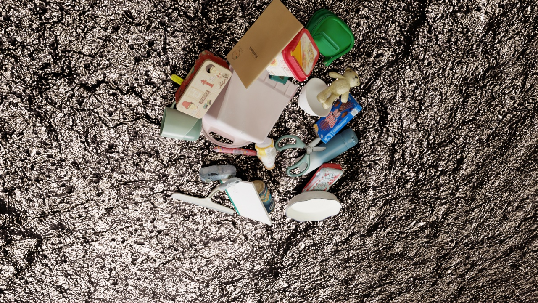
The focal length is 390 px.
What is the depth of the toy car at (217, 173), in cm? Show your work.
Edge pixels: (199, 176), (236, 169)
Actual size across the view: about 12.3 cm
Size in the image = sqrt((236 - 199)^2 + (176 - 169)^2) = 38 px
Distance from the camera = focal length * actual size / size in the image = 390 * 12.3 / 38 = 126.2 cm
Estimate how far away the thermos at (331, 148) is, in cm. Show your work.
Edge pixels: (297, 171), (356, 135)
Actual size across the view: about 23.3 cm
Size in the image = sqrt((356 - 297)^2 + (171 - 135)^2) = 69 px
Distance from the camera = focal length * actual size / size in the image = 390 * 23.3 / 69 = 131.7 cm
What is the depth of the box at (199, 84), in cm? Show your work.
Edge pixels: (220, 57), (184, 113)
Actual size across the view: about 18.0 cm
Size in the image = sqrt((220 - 184)^2 + (113 - 57)^2) = 67 px
Distance from the camera = focal length * actual size / size in the image = 390 * 18.0 / 67 = 104.8 cm
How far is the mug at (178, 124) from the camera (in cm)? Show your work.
Edge pixels: (161, 119), (201, 126)
Actual size across the view: about 11.7 cm
Size in the image = sqrt((201 - 161)^2 + (126 - 119)^2) = 41 px
Distance from the camera = focal length * actual size / size in the image = 390 * 11.7 / 41 = 111.3 cm
